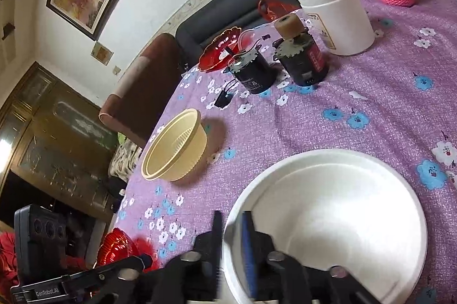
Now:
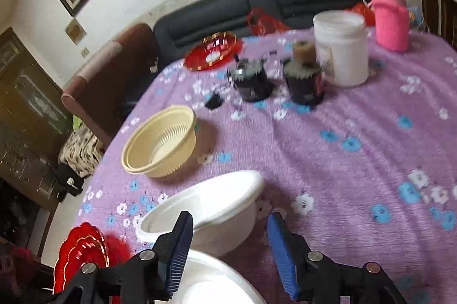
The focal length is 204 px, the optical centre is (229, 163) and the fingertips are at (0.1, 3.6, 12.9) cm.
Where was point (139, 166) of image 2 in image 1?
[153, 172]
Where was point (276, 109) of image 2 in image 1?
[279, 95]
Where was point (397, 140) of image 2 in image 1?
[415, 107]
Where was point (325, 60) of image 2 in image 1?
[319, 30]
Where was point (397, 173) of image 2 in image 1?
[413, 149]
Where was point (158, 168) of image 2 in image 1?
[169, 172]
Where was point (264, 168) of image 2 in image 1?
[264, 161]
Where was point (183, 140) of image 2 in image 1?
[186, 143]
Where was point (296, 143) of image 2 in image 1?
[297, 129]
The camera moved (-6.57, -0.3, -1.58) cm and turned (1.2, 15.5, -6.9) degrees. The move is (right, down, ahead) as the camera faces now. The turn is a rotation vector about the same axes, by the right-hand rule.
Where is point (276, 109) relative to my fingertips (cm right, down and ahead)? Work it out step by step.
Same point in image 1: (279, 95)
Lens distortion: small
Without the rotation = (279, 95) rotated by (-1.2, -15.5, 6.9) degrees = (230, 105)
Shift in x = 230 - 276 = -46 px
Pixels from centre = 230 - 229 = 1 px
Depth = (focal length * move right - pixels from centre * move ahead) / shift = (204 * (-6.57) - 1 * (-1.58)) / (-46) = (-1340.28 - (-1.58)) / (-46) = -1338.7 / (-46) = 29.1 cm
Right of the camera: about 7.1 cm
Down from the camera: about -8.0 cm
Offset = (right, down, depth) - fingertips = (7.1, -8.0, 29.1) - (0.1, 3.6, 12.9) = (7.0, -11.6, 16.2) cm
Would the fingertips close on that exact spot? no
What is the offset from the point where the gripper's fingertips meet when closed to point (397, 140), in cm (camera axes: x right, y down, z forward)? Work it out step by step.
Same point in image 1: (415, 107)
Lens distortion: large, but it mostly cancels out here
Without the rotation = (415, 107) rotated by (-1.2, -15.5, 6.9) degrees = (336, 137)
Shift in x = 336 - 397 = -61 px
Pixels from centre = 336 - 229 = 107 px
Depth = (focal length * move right - pixels from centre * move ahead) / shift = (204 * (-6.57) - 107 * (-1.58)) / (-61) = (-1340.28 - (-169.06)) / (-61) = -1171.22 / (-61) = 19.2 cm
Right of the camera: about 21.5 cm
Down from the camera: about -3.0 cm
Offset = (right, down, depth) - fingertips = (21.5, -3.0, 19.2) - (0.1, 3.6, 12.9) = (21.4, -6.6, 6.3) cm
Would the fingertips close on that exact spot? no
